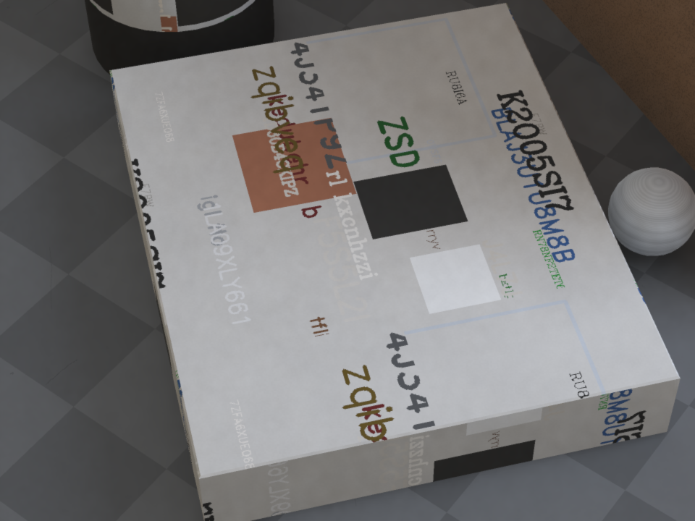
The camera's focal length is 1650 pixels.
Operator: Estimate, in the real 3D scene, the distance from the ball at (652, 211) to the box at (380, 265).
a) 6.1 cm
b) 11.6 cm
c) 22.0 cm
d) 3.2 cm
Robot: b) 11.6 cm
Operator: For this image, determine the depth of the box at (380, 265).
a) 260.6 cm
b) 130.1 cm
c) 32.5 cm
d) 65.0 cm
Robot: d) 65.0 cm
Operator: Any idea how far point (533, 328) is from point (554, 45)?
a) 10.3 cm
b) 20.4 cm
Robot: b) 20.4 cm
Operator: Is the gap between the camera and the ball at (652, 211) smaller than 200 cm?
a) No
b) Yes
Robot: b) Yes
